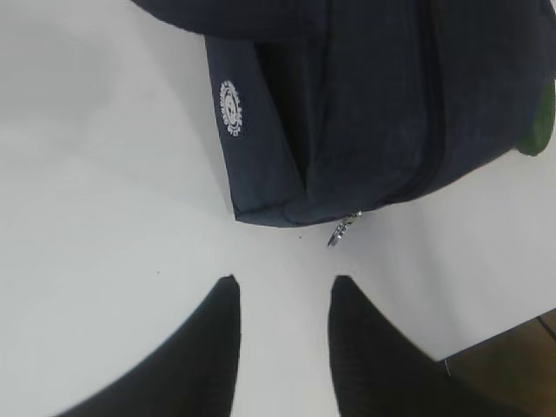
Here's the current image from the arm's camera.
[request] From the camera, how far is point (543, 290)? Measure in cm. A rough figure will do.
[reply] 40 centimetres
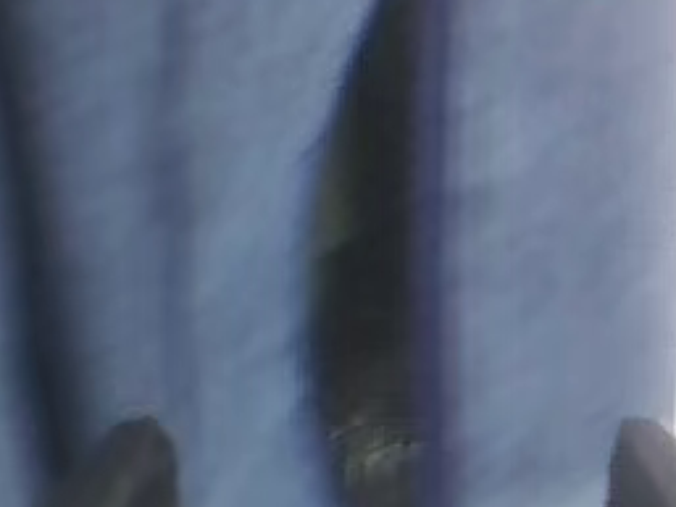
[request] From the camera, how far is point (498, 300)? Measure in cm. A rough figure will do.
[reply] 25 centimetres
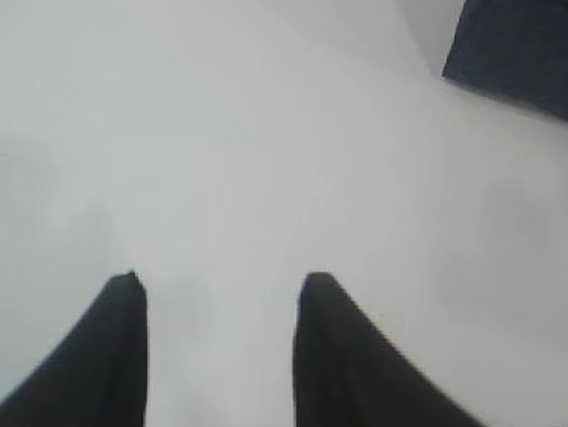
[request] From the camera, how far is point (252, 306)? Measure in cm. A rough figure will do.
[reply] 30 centimetres
